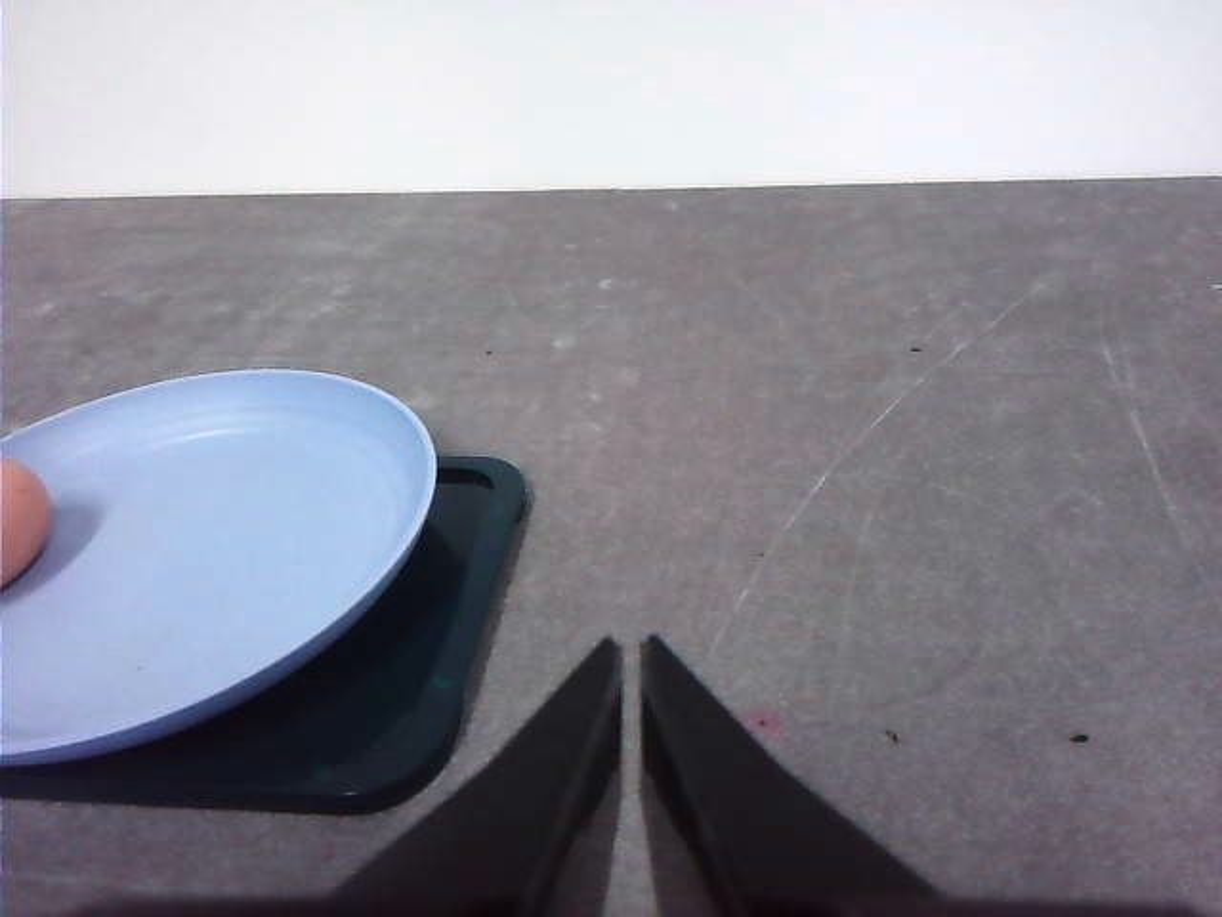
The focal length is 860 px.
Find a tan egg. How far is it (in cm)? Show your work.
Location: (23, 495)
Edge pixels: (25, 467), (25, 568)
Span in the image = 568 - 467 = 101 px
Physical span ≈ 3.7 cm
Distance = focal length · physical span / span in the image = 860 · 3.7 / 101 = 31.5 cm
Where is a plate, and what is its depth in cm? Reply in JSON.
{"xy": [239, 511], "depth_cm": 33.5}
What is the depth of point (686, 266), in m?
0.557
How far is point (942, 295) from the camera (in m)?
0.503
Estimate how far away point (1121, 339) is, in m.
0.451
